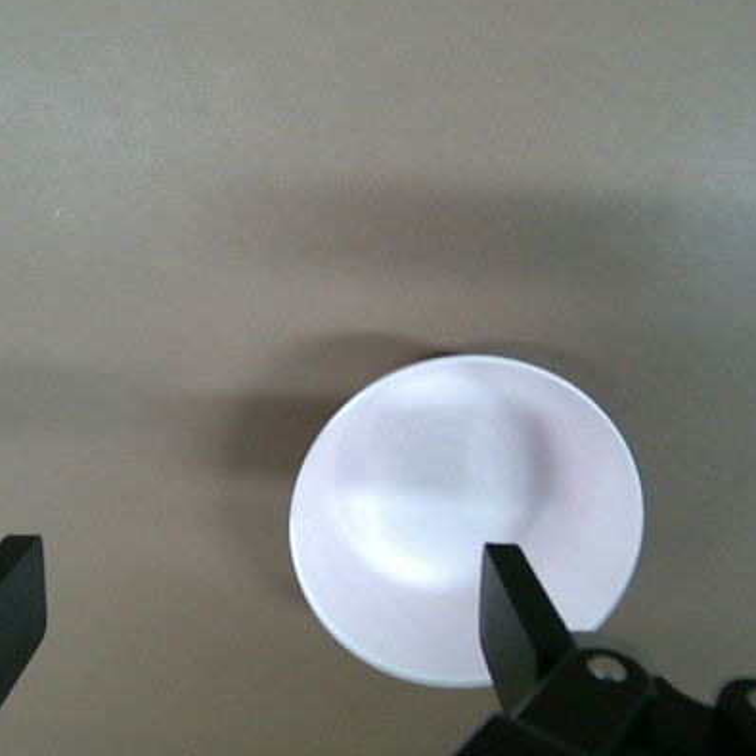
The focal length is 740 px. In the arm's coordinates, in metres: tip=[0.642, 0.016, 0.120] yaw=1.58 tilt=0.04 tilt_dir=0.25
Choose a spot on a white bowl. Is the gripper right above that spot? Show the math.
White bowl: at (464, 450)
Where the gripper would land: (280, 429)
Error right in the image ≈ 0.070 m
Error up in the image ≈ -0.009 m
Image right, in the arm's axes = (cos(yaw), sin(yaw)) = (cos(1.58), sin(1.58)) = (-0.009, 1.000)
Image up, in the arm's axes = (-sin(yaw), cos(yaw)) = (-1.000, -0.009)
Move = error right × image right + error up × image up = 0.070 × (-0.009, 1.000) + (-0.009) × (-1.000, -0.009) = (0.008, 0.070) m
New position = tip + move = (0.642, 0.016) + (0.008, 0.070) = (0.650, 0.086) m
Distance to move = √(0.008² + 0.070²) = 0.070 m
Lined up (within 0.02 m)? 0.070 ≥ 0.02, so no
